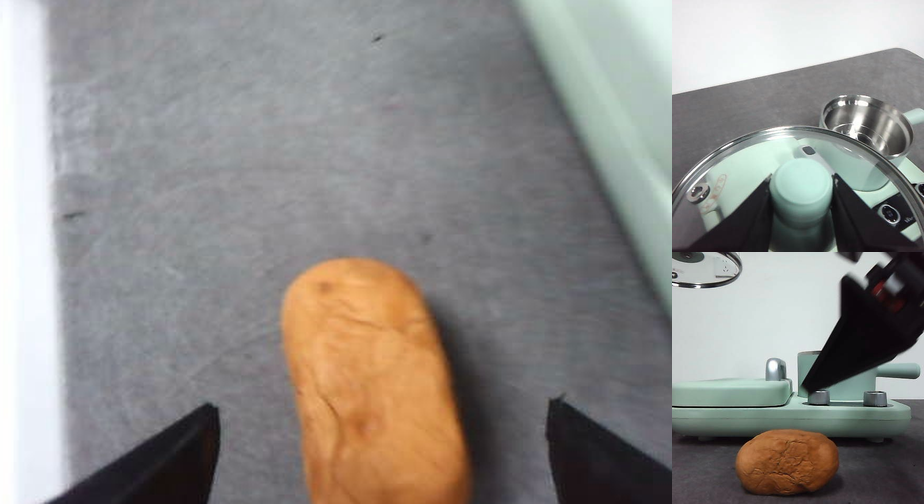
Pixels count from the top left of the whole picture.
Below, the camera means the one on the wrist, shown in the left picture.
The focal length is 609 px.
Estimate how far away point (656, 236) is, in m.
0.191
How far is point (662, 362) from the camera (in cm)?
22.4
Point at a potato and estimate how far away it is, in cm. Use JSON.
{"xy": [372, 407], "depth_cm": 17.2}
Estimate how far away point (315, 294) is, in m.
0.192
